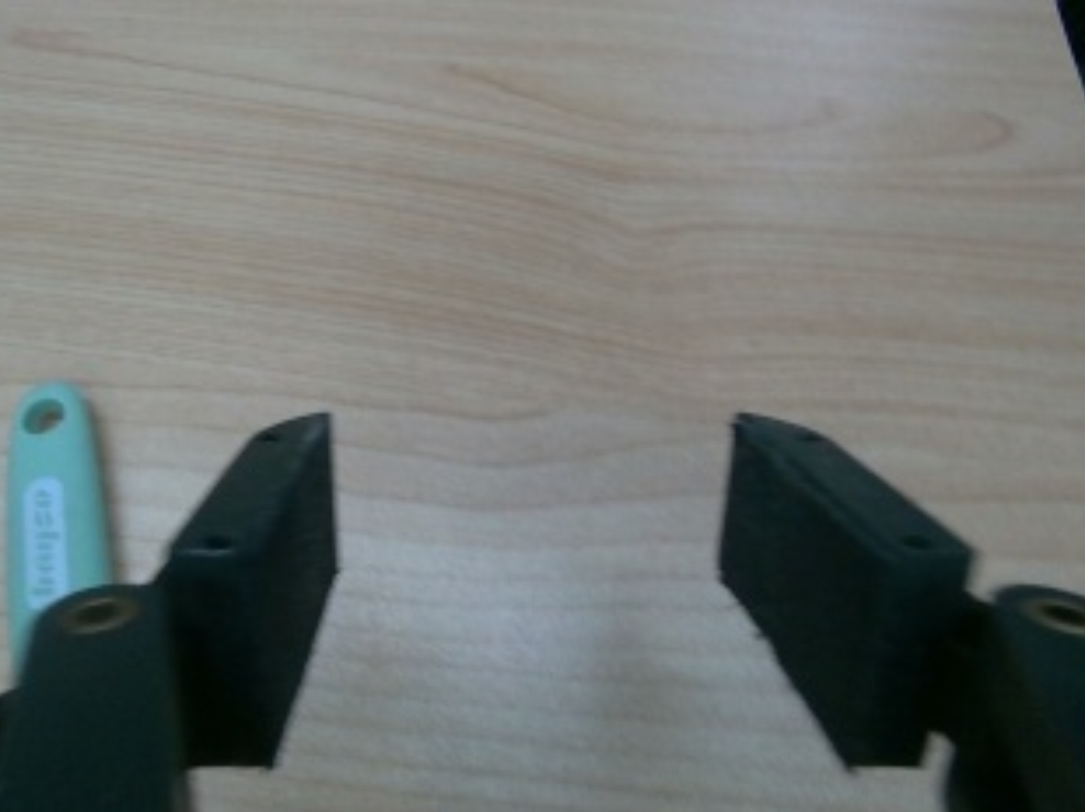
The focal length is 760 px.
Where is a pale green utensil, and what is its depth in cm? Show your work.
Pixel: (57, 565)
Opposite edges: (8, 523), (106, 523)
Span in pixels = 106 - 8 = 98 px
Physical span: about 1.7 cm
Depth = focal length * physical span / span in pixels = 760 * 1.7 / 98 = 13.2 cm
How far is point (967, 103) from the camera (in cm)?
19.0
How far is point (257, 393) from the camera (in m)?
0.15
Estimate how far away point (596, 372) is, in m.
0.16
